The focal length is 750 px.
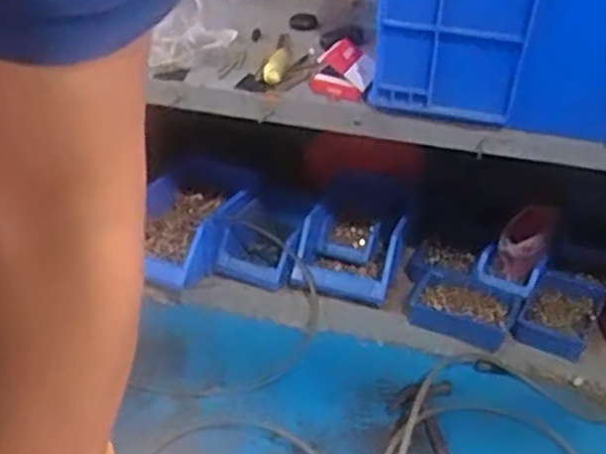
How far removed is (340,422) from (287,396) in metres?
0.12

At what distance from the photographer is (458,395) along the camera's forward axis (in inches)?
54.74

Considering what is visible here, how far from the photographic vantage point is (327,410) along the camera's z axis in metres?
1.37

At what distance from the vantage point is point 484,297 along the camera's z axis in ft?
4.92

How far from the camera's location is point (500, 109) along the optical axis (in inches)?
46.51

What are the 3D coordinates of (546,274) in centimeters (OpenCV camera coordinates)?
(49.7, 10.1, 153.4)

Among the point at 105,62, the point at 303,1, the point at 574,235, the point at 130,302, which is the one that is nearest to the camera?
the point at 105,62

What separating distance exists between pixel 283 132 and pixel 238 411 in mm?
686

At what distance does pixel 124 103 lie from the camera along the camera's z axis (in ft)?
0.87

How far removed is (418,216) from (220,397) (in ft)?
2.08

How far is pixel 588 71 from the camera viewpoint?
122.3 centimetres

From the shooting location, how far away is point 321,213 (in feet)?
5.29

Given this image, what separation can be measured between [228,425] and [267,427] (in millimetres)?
79

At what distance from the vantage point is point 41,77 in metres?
0.24

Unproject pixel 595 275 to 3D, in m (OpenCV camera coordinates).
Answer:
(0.597, 0.103, 1.538)

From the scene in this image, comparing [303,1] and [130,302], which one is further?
[303,1]

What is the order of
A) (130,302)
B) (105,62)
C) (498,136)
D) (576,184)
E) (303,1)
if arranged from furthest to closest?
(303,1) → (576,184) → (498,136) → (130,302) → (105,62)

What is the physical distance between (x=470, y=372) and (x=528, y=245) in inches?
11.20

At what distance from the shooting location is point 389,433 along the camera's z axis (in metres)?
1.31

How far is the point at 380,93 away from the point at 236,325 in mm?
561

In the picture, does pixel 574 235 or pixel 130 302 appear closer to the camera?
pixel 130 302

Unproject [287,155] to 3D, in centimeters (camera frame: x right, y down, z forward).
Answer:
(-3.7, -16.0, 175.1)
